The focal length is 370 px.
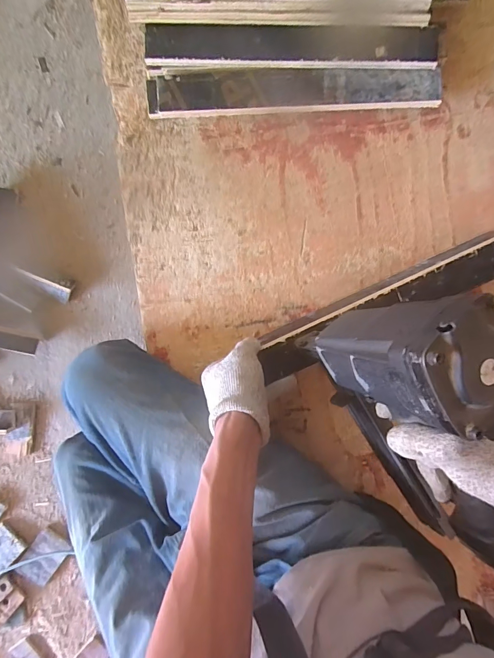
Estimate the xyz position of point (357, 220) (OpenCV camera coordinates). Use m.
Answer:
(0.152, -0.150, 0.512)

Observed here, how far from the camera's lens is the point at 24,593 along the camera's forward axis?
46.65 inches

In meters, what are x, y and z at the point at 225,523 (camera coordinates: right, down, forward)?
(-0.019, 0.169, 0.321)

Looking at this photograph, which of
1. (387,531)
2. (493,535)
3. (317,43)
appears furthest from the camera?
(317,43)

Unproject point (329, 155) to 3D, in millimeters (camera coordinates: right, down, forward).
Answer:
(113, -238, 508)

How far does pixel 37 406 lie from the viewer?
1.16 meters

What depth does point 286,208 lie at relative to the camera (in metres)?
0.51

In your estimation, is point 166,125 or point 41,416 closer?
point 166,125

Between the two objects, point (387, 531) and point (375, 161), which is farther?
point (375, 161)

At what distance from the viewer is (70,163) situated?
1.10 meters

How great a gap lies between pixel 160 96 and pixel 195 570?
53.2 cm

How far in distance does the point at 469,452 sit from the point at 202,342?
1.141 ft

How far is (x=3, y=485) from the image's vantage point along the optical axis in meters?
1.17

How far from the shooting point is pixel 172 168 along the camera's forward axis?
1.670ft

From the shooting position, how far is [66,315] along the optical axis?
1.13 meters

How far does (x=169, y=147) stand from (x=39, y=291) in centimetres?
80.3

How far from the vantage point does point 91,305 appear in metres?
1.14

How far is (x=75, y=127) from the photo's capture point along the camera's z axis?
1103 mm

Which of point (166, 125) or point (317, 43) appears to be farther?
point (166, 125)

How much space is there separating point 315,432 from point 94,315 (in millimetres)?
863

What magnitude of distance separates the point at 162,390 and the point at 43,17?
1.24 metres

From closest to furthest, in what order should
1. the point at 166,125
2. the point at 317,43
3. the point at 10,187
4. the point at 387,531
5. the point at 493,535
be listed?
the point at 493,535 < the point at 387,531 < the point at 317,43 < the point at 166,125 < the point at 10,187

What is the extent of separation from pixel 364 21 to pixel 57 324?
3.478 feet
